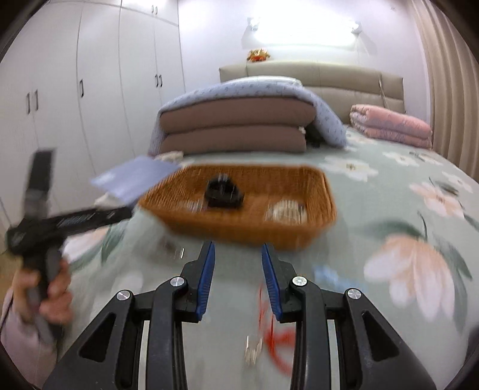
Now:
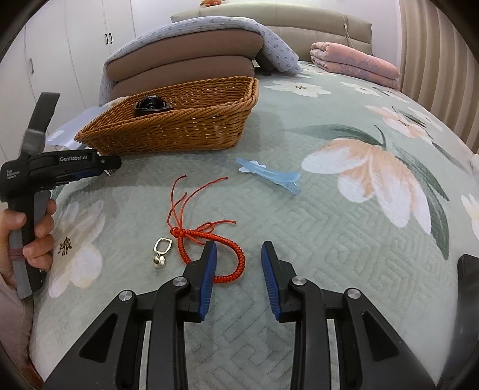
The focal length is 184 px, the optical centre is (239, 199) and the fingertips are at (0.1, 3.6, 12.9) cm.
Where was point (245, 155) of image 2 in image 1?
[317, 259]
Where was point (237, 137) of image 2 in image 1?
[311, 243]
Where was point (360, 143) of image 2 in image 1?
[407, 240]
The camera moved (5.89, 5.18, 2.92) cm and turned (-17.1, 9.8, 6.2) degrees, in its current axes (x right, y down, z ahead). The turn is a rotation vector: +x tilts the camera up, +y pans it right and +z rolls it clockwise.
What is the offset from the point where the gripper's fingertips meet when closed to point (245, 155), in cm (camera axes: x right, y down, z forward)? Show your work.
In image 1: (317, 259)
Lens distortion: too large to triangulate
Depth by eye ≈ 20.6 cm
Right of the camera = (x − centre x) × depth / focal length = (245 − 239) × 20.6 / 184 = 0.7 cm
Down from the camera = (y − centre y) × depth / focal length = (155 − 199) × 20.6 / 184 = -4.9 cm
From the fingertips = (right, down, depth) − fingertips = (0.7, -4.9, 20.6) − (0.1, 3.6, 12.9) = (0.6, -8.5, 7.7) cm
Between the fingers? no
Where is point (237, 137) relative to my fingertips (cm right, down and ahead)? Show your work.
In image 1: (311, 243)
Lens distortion: too large to triangulate
Depth by eye ≈ 21.6 cm
Right of the camera ≈ -0.1 cm
Down from the camera ≈ -7.5 cm
From the fingertips = (right, down, depth) − fingertips = (-0.1, -7.5, 21.6) − (0.1, 3.6, 12.9) = (-0.2, -11.1, 8.7) cm
Between the fingers? no
